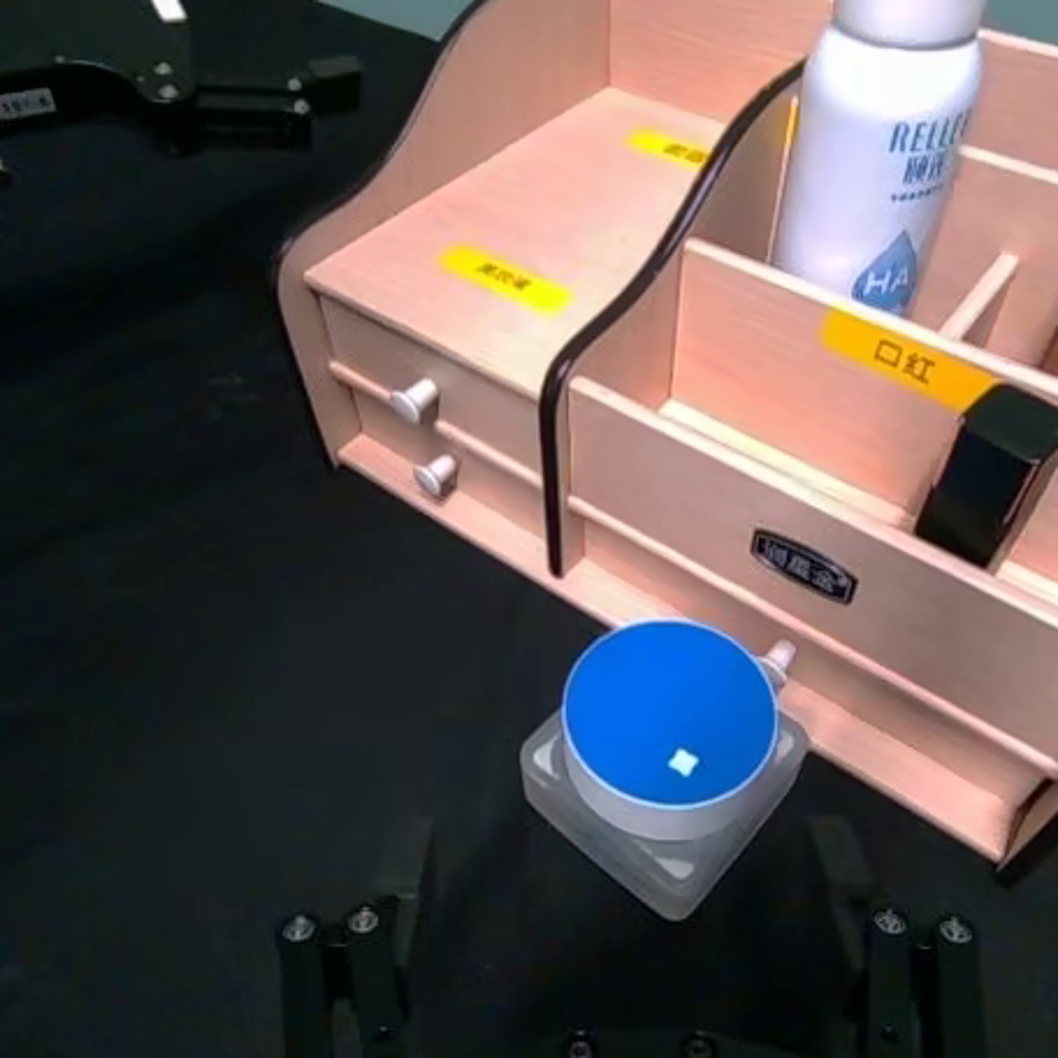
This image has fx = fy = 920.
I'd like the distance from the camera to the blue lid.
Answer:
About 0.233 meters from the camera.
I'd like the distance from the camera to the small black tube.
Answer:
About 0.195 meters from the camera.
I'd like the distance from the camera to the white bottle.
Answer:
About 0.224 meters from the camera.
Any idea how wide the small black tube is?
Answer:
I'd estimate 0.018 meters.
